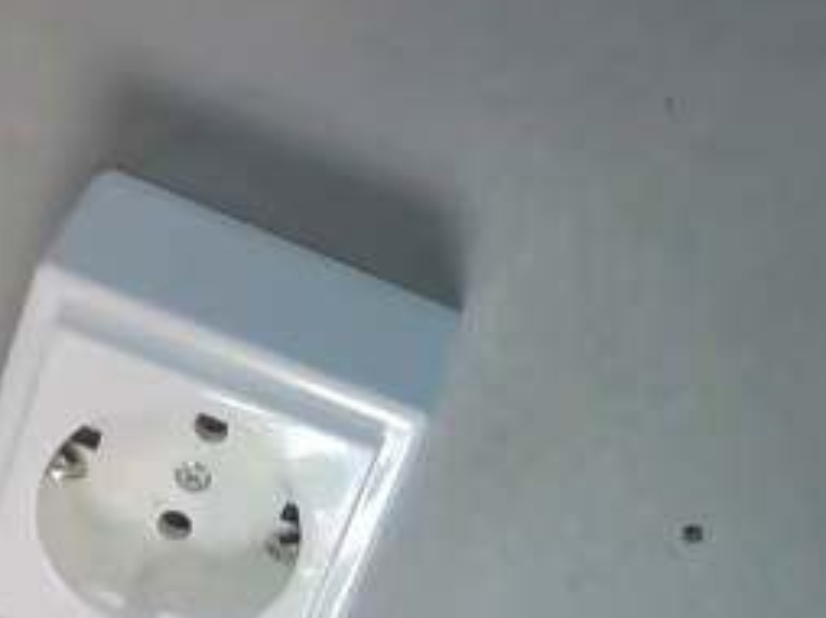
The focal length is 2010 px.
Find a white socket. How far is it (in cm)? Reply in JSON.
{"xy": [213, 411], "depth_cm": 29.5}
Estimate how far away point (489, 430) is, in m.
0.350
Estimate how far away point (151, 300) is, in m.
0.293
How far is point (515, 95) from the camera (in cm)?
32.4
